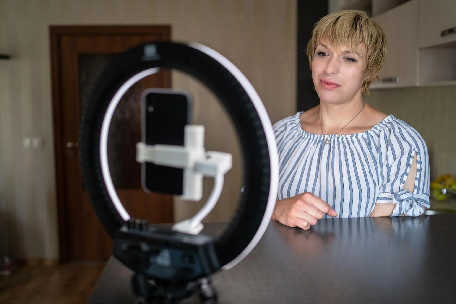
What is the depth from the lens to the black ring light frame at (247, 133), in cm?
51.8
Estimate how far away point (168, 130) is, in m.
0.537
